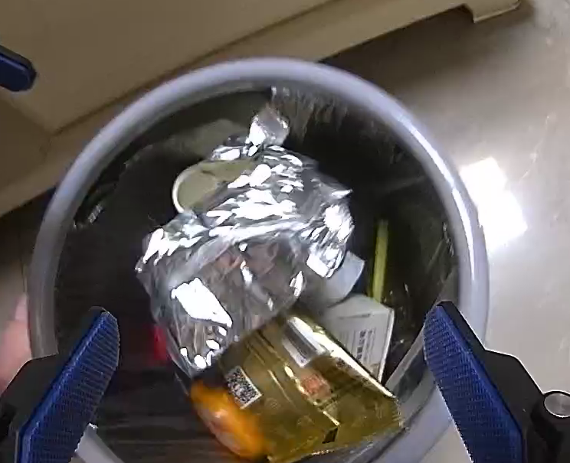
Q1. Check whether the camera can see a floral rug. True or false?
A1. False

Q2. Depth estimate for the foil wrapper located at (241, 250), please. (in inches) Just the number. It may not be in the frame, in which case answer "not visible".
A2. 8.7

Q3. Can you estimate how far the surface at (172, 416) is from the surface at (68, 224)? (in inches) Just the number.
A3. 5.5

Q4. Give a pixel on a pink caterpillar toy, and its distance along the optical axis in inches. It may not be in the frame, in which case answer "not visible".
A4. not visible

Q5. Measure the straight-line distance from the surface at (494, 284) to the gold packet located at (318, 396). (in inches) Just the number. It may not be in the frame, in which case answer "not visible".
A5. 10.3

